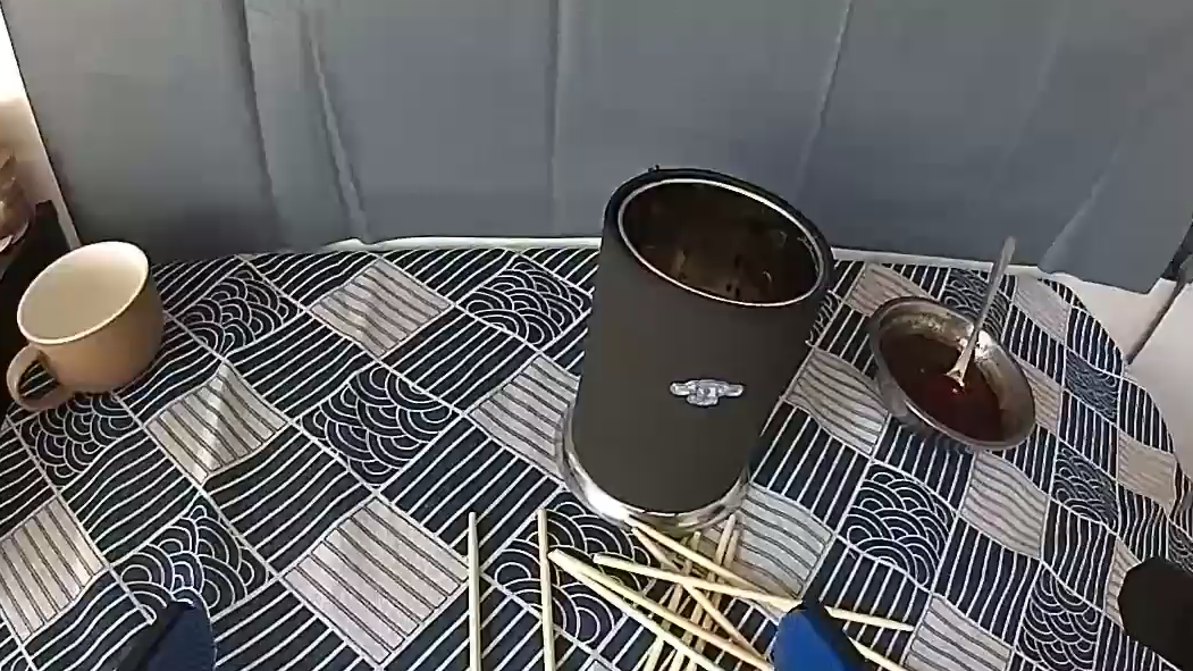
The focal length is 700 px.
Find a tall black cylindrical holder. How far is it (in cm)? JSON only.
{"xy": [734, 332], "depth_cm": 27.5}
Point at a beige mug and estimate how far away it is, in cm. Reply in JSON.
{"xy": [67, 310], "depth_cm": 40.6}
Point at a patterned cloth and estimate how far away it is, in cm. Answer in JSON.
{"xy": [325, 413], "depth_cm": 42.2}
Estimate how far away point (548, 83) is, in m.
0.426
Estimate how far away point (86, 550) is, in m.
0.352
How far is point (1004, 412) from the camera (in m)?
0.423
